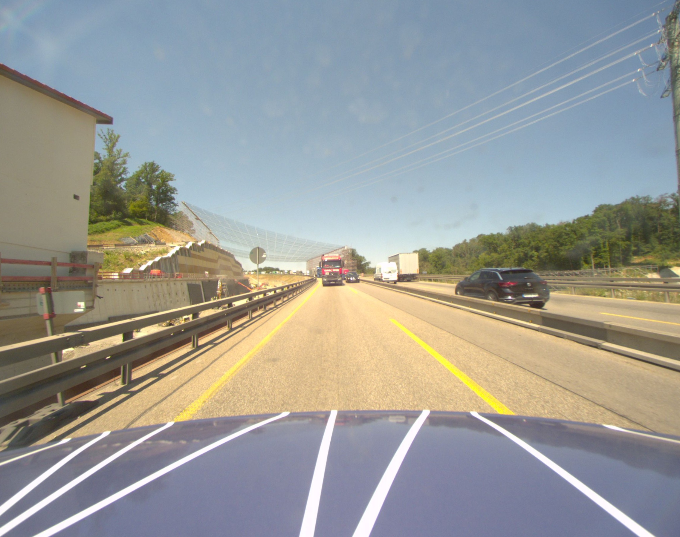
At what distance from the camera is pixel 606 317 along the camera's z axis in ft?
28.1

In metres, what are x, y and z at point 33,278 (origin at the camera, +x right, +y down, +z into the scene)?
(-10.49, 0.34, 9.10)

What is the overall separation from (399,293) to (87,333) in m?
40.8

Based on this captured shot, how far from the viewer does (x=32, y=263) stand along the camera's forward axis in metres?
9.10

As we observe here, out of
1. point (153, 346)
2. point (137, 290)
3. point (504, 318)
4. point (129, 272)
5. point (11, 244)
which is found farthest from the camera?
point (129, 272)

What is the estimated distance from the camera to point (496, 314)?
818 centimetres

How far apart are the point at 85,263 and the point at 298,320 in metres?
8.71

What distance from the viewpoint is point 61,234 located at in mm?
10098

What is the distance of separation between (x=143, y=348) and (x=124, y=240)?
87834 mm

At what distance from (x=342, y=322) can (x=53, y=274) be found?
9.92 meters

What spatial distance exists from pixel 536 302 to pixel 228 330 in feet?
29.5

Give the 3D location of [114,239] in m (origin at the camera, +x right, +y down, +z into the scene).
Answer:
(-59.24, -7.65, 70.38)

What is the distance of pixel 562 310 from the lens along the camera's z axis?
788 cm

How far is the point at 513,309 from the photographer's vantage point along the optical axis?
880 centimetres

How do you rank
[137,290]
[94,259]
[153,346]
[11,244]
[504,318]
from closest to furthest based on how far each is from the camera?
[153,346] < [504,318] < [11,244] < [94,259] < [137,290]

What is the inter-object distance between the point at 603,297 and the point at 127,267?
7048cm

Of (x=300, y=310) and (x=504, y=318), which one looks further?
(x=300, y=310)

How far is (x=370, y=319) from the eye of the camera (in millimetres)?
9486

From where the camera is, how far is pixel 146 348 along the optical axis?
13.1 feet

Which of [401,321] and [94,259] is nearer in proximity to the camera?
[401,321]

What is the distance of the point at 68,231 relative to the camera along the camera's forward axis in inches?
409

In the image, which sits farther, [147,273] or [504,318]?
[147,273]

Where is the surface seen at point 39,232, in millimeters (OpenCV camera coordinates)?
(-10463, -1256, 9285)
